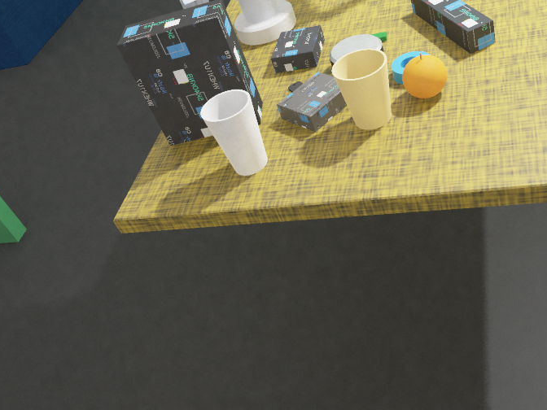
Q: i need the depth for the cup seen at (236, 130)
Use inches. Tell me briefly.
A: The depth is 33.8in.
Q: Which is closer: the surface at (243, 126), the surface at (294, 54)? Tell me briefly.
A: The surface at (243, 126), by the look of it.
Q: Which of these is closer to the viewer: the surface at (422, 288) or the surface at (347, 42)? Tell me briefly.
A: The nearer one is the surface at (347, 42).
